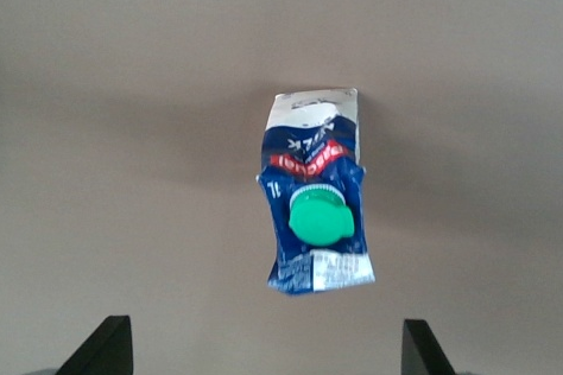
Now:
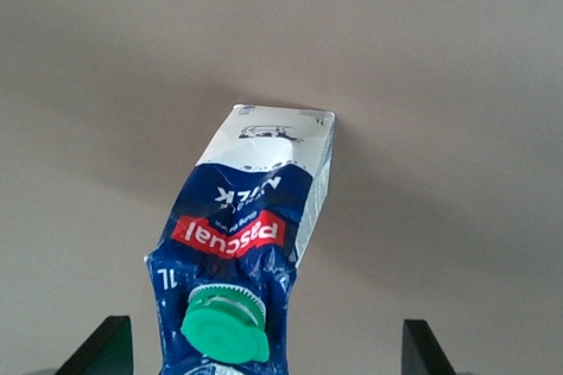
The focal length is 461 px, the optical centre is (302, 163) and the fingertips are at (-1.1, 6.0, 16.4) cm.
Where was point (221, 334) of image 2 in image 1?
[318, 219]
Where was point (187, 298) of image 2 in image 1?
[288, 203]
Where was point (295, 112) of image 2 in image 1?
[326, 90]
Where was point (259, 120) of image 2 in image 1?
[301, 98]
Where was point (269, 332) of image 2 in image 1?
[352, 211]
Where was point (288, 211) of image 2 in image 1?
[345, 142]
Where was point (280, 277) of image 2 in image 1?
[352, 175]
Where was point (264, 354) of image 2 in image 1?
[350, 228]
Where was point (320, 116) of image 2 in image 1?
[346, 91]
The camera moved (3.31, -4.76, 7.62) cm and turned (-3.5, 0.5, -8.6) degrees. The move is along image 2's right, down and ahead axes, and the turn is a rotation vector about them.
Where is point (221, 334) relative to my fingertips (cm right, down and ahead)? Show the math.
In image 1: (318, 219)
Lens distortion: small
With the camera's turn undone = (318, 219) rotated by (3.5, -0.5, 8.6) degrees = (308, 192)
Shift in y = 192 - 334 = -142 px
Pixels from centre = 192 - 163 = 29 px
Depth = (focal length * move down - pixels from centre * move ahead) / shift = (461 * (-4.76) - 29 * 7.62) / (-142) = (-2194.36 - 220.98) / (-142) = -2415.34 / (-142) = 17.0 cm
Right of the camera = (x - centre x) * depth / focal length = (221 - 302) * 17.0 / 461 = -3.0 cm
Down from the camera = (y - centre y) * depth / focal length = (334 - 163) * 17.0 / 461 = 6.3 cm
From the fingertips = (right, down, depth) - fingertips = (-3.0, 6.3, 17.0) - (-1.1, 6.0, 16.4) = (-1.9, 0.3, 0.6) cm
If I closed now, would that point be between the fingertips? maybe
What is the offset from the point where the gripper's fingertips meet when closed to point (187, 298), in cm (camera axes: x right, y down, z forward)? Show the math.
In image 1: (288, 203)
Lens distortion: small
With the camera's turn undone = (288, 203) rotated by (3.5, -0.5, 8.6) degrees = (280, 172)
Shift in y = 172 - 298 = -126 px
Pixels from centre = 172 - 163 = 9 px
Depth = (focal length * move down - pixels from centre * move ahead) / shift = (461 * (-4.76) - 9 * 7.62) / (-126) = (-2194.36 - 68.58) / (-126) = -2262.94 / (-126) = 18.0 cm
Right of the camera = (x - centre x) * depth / focal length = (187 - 302) * 18.0 / 461 = -4.5 cm
Down from the camera = (y - centre y) * depth / focal length = (298 - 163) * 18.0 / 461 = 5.3 cm
From the fingertips = (right, down, depth) - fingertips = (-4.5, 5.3, 18.0) - (-1.1, 6.0, 16.4) = (-3.4, -0.7, 1.6) cm
If I closed now, would that point be between the fingertips? no
